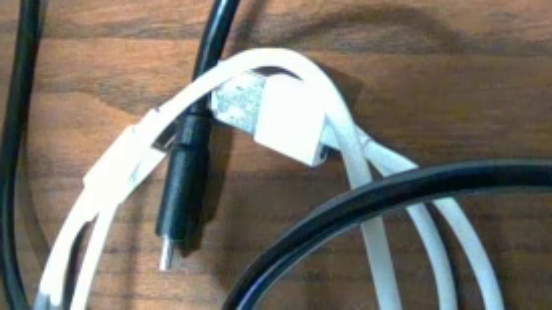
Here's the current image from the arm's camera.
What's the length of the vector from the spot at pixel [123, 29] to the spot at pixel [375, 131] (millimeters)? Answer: About 67 mm
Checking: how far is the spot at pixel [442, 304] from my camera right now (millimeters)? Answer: About 109 mm
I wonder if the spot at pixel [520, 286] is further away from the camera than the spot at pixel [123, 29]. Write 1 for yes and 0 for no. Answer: 0
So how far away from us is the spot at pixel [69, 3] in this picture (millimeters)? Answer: About 163 mm
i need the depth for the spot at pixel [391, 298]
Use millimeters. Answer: About 112 mm
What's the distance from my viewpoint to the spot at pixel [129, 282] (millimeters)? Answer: About 144 mm
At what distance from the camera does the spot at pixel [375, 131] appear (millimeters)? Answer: About 119 mm
